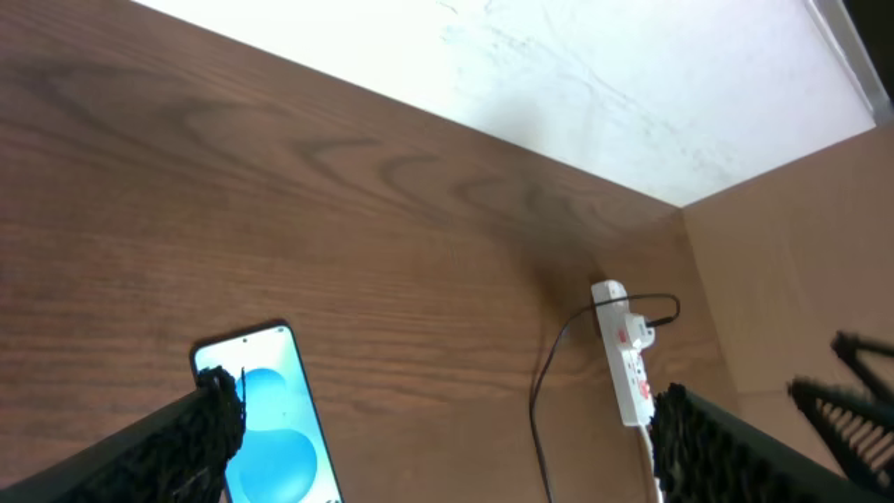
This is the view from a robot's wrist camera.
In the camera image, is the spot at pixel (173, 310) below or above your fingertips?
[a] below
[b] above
[b]

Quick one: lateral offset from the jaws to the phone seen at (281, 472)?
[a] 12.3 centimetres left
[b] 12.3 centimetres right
[a]

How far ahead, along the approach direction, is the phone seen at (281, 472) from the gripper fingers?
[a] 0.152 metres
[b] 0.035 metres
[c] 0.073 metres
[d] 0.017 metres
[a]

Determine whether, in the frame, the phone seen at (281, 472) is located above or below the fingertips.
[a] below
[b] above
[a]

